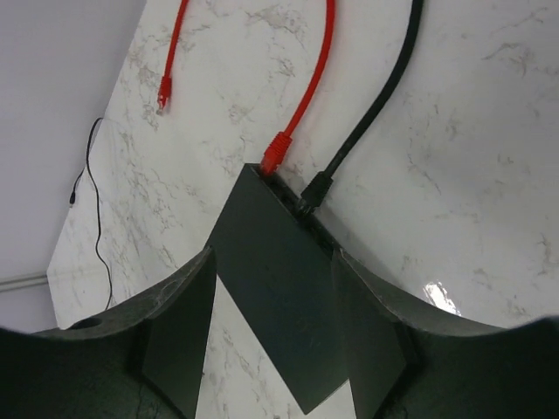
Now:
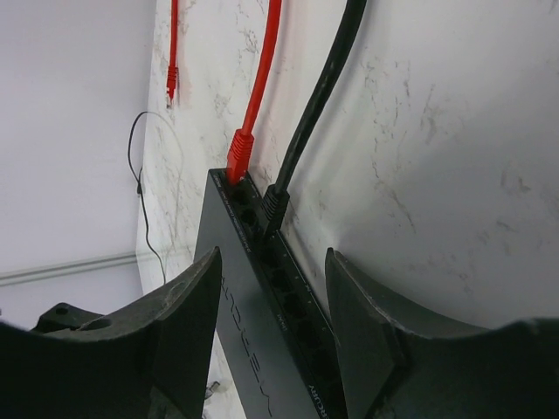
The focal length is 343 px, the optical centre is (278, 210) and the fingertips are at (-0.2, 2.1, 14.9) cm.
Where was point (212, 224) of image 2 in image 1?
[243, 209]
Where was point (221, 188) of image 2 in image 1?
[260, 178]
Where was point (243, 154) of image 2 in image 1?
[282, 151]
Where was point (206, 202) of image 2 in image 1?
[238, 191]
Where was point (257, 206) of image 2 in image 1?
[289, 192]
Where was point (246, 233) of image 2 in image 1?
[290, 210]
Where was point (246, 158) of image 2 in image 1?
[283, 154]
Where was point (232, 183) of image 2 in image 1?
[268, 174]
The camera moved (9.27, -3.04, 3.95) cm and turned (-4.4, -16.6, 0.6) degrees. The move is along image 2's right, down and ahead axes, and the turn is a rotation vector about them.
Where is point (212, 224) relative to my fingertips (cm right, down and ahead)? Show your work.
In image 1: (243, 209)
Lens distortion: small
With the camera's turn undone = (243, 209) rotated by (4.4, 16.6, -0.6) degrees = (343, 182)
Disparity in x = 343 - 212 = 131 px
Pixels from centre = 343 - 278 = 65 px
Depth = (focal length * move right - pixels from centre * move ahead) / disparity = (343 * 9.27 - 65 * 3.95) / 131 = (3179.61 - 256.75) / 131 = 2922.86 / 131 = 22.3 cm
Right of the camera = (x - centre x) * depth / focal length = (212 - 278) * 22.3 / 343 = -4.3 cm
Down from the camera = (y - centre y) * depth / focal length = (224 - 210) * 22.3 / 343 = 0.9 cm
From the fingertips = (right, down, depth) - fingertips = (-4.3, 0.9, 22.3) - (-0.2, 2.1, 14.9) = (-4.1, -1.2, 7.4) cm
Between the fingers? no
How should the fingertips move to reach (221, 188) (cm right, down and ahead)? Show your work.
In image 1: (260, 178)
Lens distortion: small
With the camera's turn undone = (260, 178) rotated by (4.4, 16.6, -0.6) degrees = (361, 149)
Disparity in x = 361 - 221 = 140 px
Pixels from centre = 361 - 278 = 83 px
Depth = (focal length * move right - pixels from centre * move ahead) / disparity = (343 * 9.27 - 83 * 3.95) / 140 = (3179.61 - 327.85) / 140 = 2851.76 / 140 = 20.4 cm
Right of the camera = (x - centre x) * depth / focal length = (221 - 278) * 20.4 / 343 = -3.4 cm
Down from the camera = (y - centre y) * depth / focal length = (188 - 210) * 20.4 / 343 = -1.3 cm
From the fingertips = (right, down, depth) - fingertips = (-3.4, -1.3, 20.4) - (-0.2, 2.1, 14.9) = (-3.2, -3.4, 5.5) cm
Between the fingers? no
